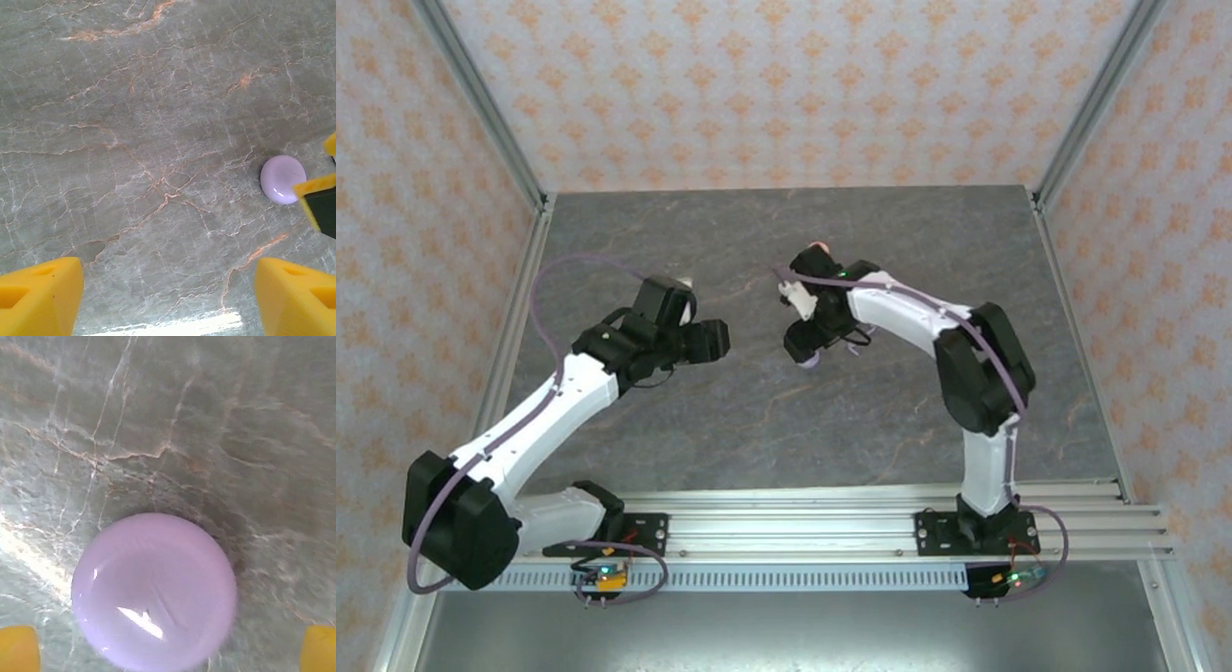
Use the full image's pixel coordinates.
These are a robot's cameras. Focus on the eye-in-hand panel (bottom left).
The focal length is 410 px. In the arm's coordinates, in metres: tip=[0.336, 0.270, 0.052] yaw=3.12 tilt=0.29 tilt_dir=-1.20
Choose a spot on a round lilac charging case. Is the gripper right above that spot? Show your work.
Round lilac charging case: pixel (156, 595)
Spot straight below the gripper: (178, 602)
Error right in the picture ≈ -0.006 m
Error up in the picture ≈ 0.002 m
Picture right, in the arm's axes = (cos(yaw), sin(yaw)) = (cos(3.12), sin(3.12)) = (-1.000, 0.022)
Picture up, in the arm's axes = (-sin(yaw), cos(yaw)) = (-0.022, -1.000)
Move = error right · picture right + error up · picture up = -0.006 · (-1.000, 0.022) + 0.002 · (-0.022, -1.000) = (0.006, -0.002) m
Goal = tip + move = (0.336, 0.270) + (0.006, -0.002) = (0.342, 0.268) m
Distance to move = √(0.006² + (-0.002)²) = 0.006 m
Lined up (within 0.02 m)? 0.006 < 0.02, so yes
